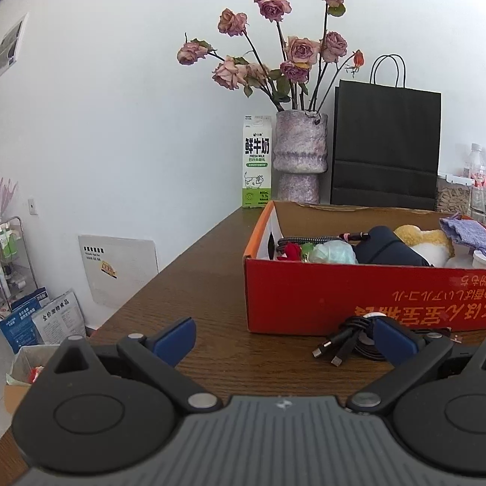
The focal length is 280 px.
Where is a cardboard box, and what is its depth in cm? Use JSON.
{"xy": [257, 152], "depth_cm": 64.6}
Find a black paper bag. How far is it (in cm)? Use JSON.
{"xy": [385, 129], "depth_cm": 57.4}
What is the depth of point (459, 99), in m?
0.59
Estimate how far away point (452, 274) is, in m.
0.20
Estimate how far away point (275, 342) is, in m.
0.23
